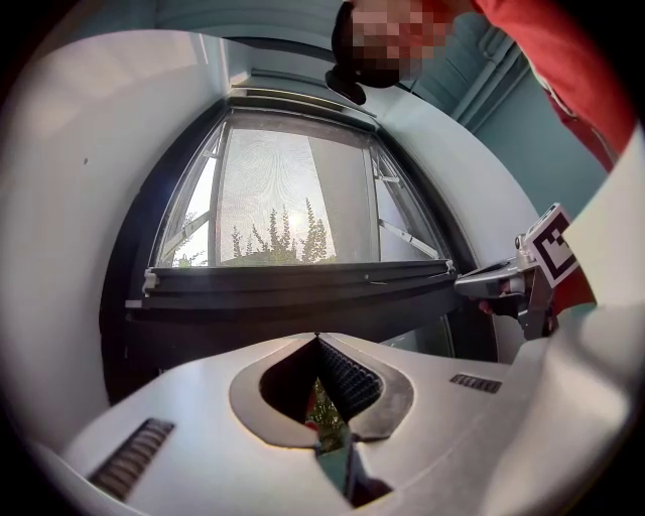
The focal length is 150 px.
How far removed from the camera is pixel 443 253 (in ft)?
1.241

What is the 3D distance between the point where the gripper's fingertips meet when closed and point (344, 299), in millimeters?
107

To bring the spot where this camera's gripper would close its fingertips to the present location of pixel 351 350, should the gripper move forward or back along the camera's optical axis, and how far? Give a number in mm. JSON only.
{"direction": "back", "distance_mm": 35}

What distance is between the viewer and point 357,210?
27.35 inches

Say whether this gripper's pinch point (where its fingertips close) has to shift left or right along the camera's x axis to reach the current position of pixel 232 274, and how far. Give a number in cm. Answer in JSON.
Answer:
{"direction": "left", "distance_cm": 12.4}

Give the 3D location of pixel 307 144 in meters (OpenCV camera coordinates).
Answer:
(-0.062, -0.515, 0.604)

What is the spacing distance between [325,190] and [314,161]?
0.145m

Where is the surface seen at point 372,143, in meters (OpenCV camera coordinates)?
(0.257, -0.577, 0.648)

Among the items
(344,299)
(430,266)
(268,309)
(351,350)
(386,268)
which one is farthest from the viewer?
(430,266)

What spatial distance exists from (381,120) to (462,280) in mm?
916

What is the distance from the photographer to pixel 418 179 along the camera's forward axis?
47.9 centimetres

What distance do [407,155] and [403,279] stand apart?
1.884ft

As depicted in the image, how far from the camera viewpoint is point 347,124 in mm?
581

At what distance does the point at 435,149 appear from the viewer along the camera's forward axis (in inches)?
16.38

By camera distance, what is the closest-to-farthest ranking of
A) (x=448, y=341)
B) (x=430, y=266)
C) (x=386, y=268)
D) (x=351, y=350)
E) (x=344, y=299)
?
(x=351, y=350), (x=344, y=299), (x=386, y=268), (x=430, y=266), (x=448, y=341)

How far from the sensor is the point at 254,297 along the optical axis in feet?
0.584

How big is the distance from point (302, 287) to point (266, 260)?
1.288 ft

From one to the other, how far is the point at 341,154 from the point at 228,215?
584 mm

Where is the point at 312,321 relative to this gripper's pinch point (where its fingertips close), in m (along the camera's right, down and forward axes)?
(-0.020, 0.034, 0.088)

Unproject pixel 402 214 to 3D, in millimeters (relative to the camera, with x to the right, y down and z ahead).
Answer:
(330, -177, 569)

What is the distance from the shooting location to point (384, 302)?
24.4 cm

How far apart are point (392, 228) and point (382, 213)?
10.4cm

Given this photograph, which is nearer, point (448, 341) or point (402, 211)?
point (448, 341)

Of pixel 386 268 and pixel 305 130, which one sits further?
pixel 305 130

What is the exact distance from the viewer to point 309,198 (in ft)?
2.006

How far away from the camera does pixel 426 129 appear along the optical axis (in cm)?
42.3
